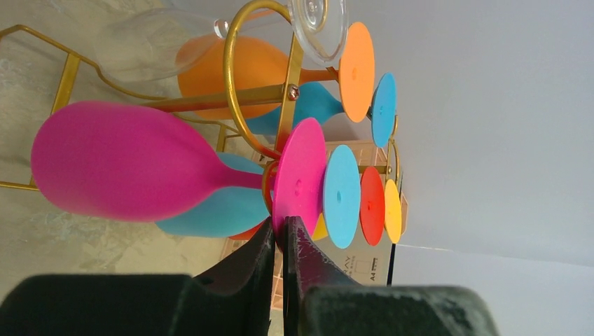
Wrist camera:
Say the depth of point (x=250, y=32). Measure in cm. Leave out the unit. 50
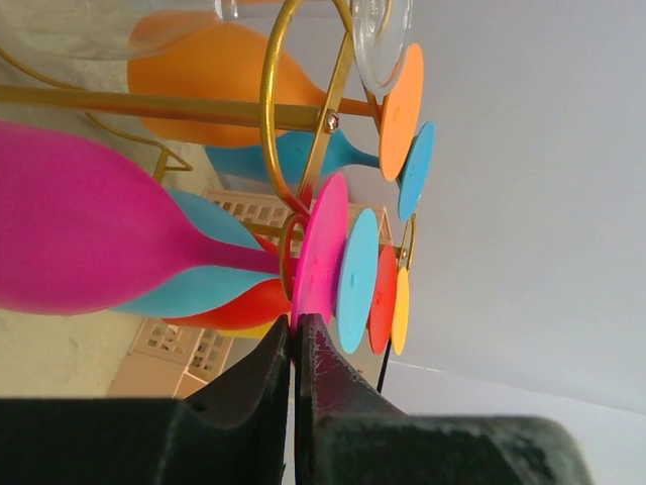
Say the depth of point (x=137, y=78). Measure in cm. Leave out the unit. 27
